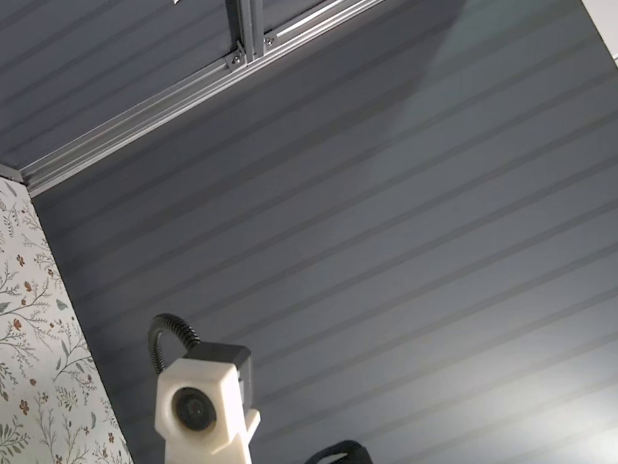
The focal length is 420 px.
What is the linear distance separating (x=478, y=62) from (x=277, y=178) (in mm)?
355

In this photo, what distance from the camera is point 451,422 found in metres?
0.737

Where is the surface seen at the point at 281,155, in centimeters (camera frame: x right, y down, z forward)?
(-5.4, -12.1, 75.5)

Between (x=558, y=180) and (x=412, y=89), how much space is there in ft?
0.840

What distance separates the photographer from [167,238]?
2.389 ft

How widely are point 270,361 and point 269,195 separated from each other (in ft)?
0.877

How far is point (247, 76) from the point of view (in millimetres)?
762

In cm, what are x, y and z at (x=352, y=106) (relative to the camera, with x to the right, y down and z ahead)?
(6.1, -19.3, 77.1)

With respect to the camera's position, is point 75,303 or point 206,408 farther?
point 75,303

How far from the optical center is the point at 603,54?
2.636 ft

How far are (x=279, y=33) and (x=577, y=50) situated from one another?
45.6cm

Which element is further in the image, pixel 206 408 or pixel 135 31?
pixel 135 31

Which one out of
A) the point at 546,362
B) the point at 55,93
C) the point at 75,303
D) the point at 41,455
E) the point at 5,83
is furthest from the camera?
the point at 546,362

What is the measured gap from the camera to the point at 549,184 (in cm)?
78.0

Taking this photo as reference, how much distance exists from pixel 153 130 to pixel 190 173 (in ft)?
0.341

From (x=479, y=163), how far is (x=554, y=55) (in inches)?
7.38

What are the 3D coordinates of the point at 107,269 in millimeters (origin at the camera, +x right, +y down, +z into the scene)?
(-368, 64, 715)

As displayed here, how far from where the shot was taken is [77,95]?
1.949ft

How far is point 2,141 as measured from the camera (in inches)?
22.84

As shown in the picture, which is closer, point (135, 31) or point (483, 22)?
point (135, 31)

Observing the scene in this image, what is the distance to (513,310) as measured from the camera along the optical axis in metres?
0.759

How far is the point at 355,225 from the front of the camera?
0.754 m

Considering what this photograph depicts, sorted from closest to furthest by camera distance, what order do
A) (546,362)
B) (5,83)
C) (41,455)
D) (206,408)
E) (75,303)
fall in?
1. (206,408)
2. (41,455)
3. (5,83)
4. (75,303)
5. (546,362)
